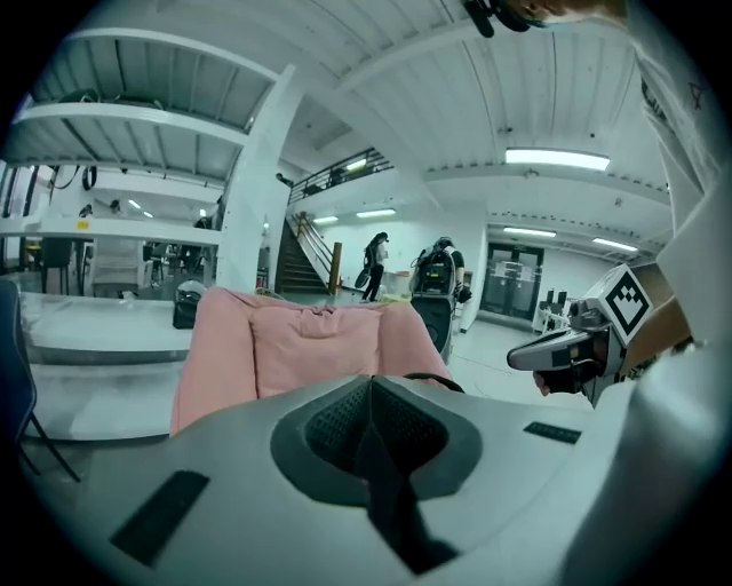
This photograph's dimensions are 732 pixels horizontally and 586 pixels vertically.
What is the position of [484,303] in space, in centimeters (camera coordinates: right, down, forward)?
(390.0, 49.5, 518.8)

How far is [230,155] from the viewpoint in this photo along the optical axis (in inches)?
22.05

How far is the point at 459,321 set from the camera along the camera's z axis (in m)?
3.228

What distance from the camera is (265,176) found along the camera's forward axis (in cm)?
93.7

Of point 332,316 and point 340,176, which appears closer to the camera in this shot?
point 332,316

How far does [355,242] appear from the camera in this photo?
4969mm

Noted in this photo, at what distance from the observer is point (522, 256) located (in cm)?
437.6

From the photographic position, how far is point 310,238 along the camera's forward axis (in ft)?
15.190

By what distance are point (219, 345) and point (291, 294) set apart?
326.3 cm

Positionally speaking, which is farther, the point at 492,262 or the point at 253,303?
the point at 492,262

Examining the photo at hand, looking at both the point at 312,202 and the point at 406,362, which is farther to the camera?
the point at 312,202

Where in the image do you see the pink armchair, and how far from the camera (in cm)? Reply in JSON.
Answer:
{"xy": [308, 342], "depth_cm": 40.7}

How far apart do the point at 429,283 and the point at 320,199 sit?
14.507ft

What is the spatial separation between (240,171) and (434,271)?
4.293 feet

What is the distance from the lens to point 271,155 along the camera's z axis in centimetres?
92.0

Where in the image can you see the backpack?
[440, 381]

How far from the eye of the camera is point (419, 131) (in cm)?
171.5

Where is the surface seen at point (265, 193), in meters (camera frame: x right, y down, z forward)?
(-0.688, -0.639, 0.972)

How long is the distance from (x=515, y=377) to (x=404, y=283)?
274.9cm
